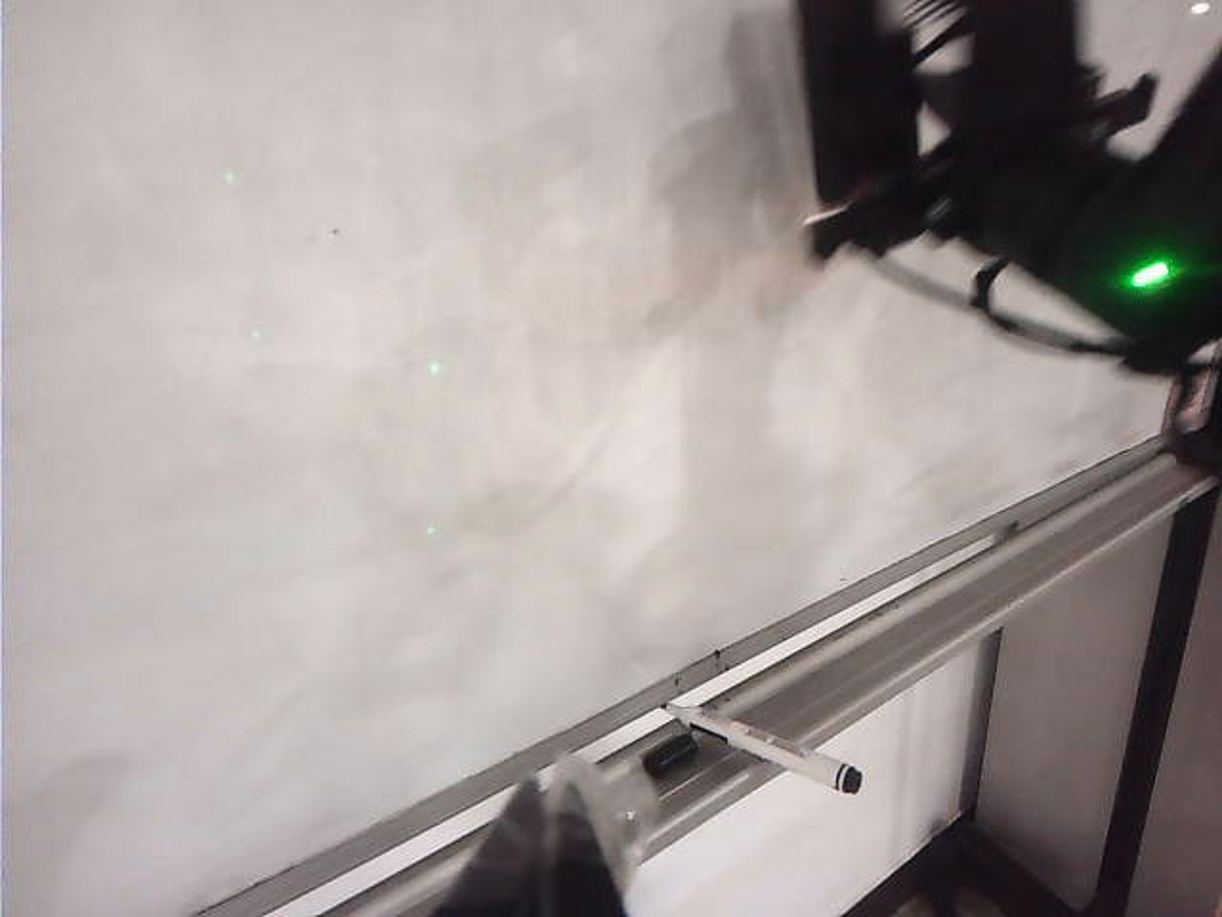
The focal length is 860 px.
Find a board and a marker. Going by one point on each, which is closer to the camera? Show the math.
Board: at (382, 383), depth ≈ 37.3 cm
Marker: at (764, 742), depth ≈ 51.0 cm
Depths: 37.3 < 51.0
Closer to the camera: board
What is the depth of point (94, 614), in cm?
33.0
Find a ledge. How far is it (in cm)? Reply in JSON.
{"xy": [917, 621], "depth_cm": 67.4}
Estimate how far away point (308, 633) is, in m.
0.387
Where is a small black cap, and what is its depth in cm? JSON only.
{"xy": [669, 753], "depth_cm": 53.2}
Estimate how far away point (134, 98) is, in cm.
28.8
